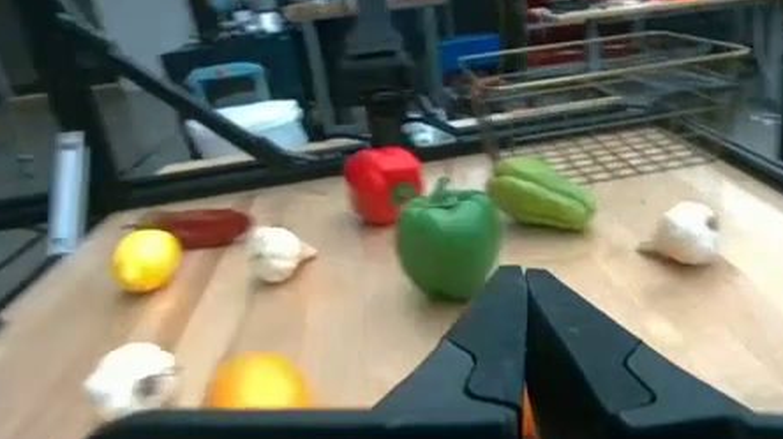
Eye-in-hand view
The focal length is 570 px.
Starting your eye at the white garlic bulb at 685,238 in the image and moving it to the red pepper at 383,170, does your gaze move right or left?
left
After a quarter turn clockwise of the image, which of the white garlic bulb or the red pepper at 383,170 lies closer to the right edge?
the red pepper
For a person facing the camera, which one is on their left, the green pepper at 535,194 or the white garlic bulb?
the white garlic bulb
If a gripper meant to grasp the leftmost of the red pepper at 383,170 or the green pepper at 535,194 in the image slipped onto the other one, which did it end up grasping?
the green pepper
Reading the picture downward from its upper edge, which comes last, the white garlic bulb or the red pepper at 383,170?
the white garlic bulb
